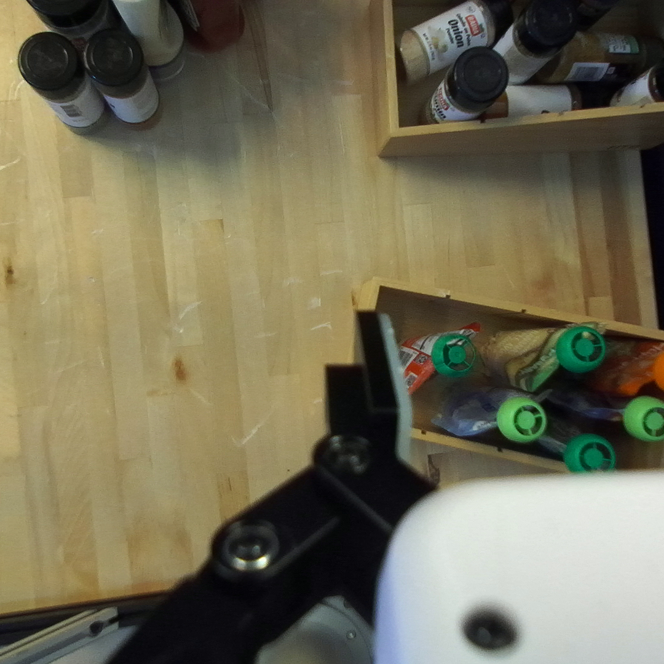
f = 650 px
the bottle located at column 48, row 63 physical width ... 37 millimetres
